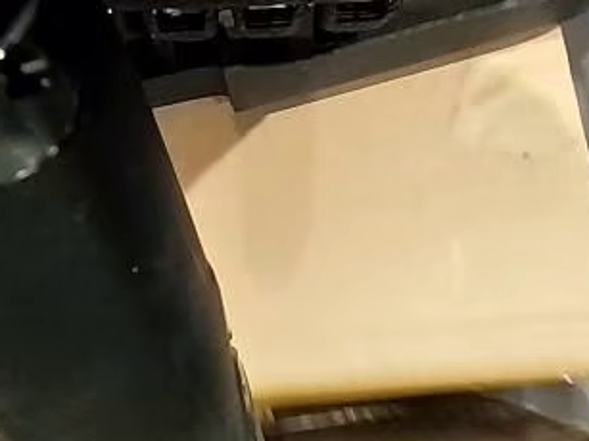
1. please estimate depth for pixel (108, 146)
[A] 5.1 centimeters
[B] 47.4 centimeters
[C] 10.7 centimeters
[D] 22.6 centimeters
A
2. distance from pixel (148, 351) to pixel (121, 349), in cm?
0.3 centimeters
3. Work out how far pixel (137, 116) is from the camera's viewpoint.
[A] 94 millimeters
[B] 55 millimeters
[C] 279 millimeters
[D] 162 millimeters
B
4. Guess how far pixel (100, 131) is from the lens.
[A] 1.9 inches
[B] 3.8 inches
A
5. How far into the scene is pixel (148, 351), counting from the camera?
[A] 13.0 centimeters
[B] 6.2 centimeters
B
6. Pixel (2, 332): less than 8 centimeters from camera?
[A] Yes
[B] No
A
